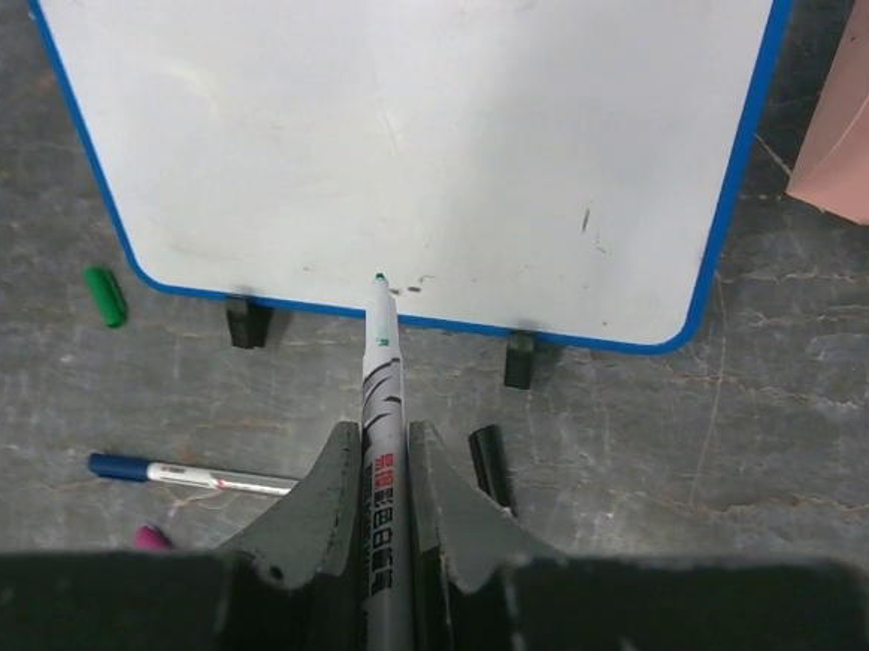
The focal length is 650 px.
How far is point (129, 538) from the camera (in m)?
0.38
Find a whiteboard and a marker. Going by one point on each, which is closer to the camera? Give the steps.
Whiteboard: pixel (484, 148), depth ≈ 27.0 cm
Marker: pixel (382, 459), depth ≈ 11.6 cm
Comparison: 11.6 < 27.0
Answer: marker
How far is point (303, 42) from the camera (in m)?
0.27
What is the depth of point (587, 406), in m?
0.33
